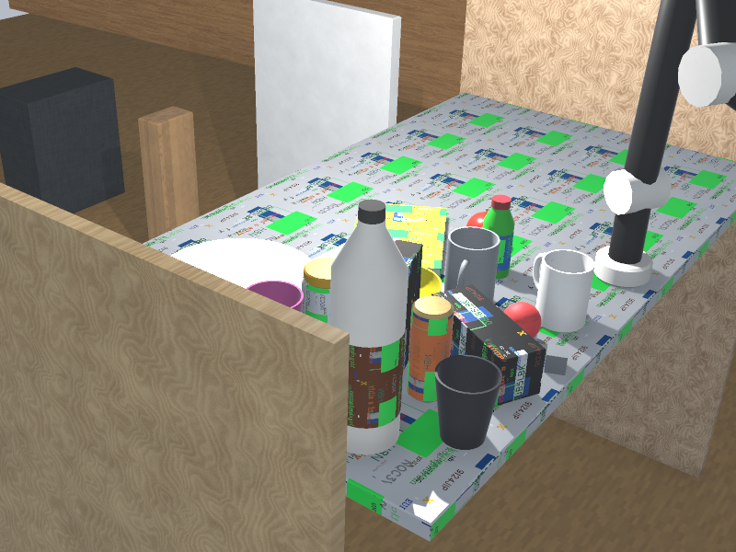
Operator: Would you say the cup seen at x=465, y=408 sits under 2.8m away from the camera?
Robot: Yes.
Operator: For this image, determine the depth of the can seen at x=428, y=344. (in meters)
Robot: 1.2m.
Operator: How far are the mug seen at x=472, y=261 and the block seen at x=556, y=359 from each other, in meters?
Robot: 0.2m.
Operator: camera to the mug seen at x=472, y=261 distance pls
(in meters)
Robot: 1.4m.
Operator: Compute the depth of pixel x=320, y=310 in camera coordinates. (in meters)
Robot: 1.3m.
